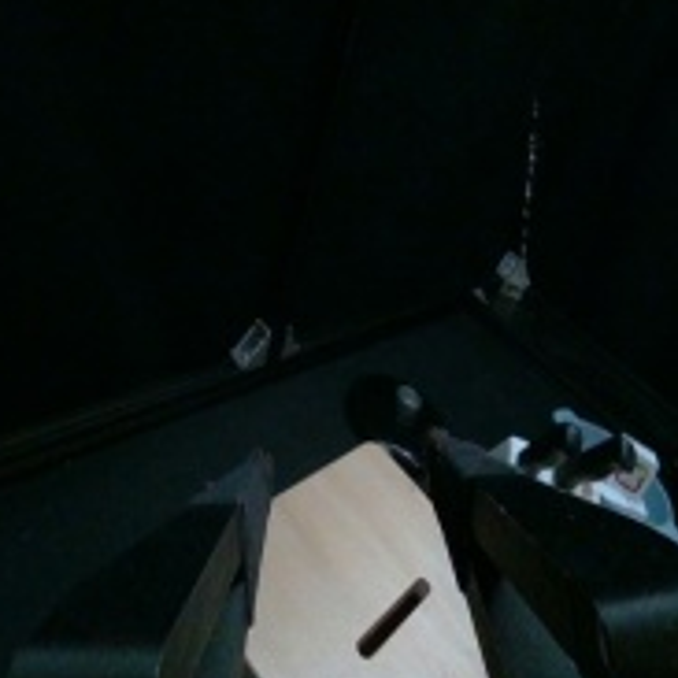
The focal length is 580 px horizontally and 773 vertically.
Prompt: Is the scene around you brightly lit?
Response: No, it's mostly dark.

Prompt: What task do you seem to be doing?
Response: I seem to be gripping or handling a light wooden board with my gripper.

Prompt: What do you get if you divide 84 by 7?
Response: Dividing 84 by 7 gives 12.

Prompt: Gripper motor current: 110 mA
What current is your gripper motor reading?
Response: My gripper motor current reads 110 mA.

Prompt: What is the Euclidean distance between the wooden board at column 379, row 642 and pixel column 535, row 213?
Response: about 0.799 m

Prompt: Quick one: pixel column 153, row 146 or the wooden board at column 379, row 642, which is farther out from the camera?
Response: pixel column 153, row 146

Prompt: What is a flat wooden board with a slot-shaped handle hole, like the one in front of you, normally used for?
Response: A board like that is normally used for cutting or serving food.

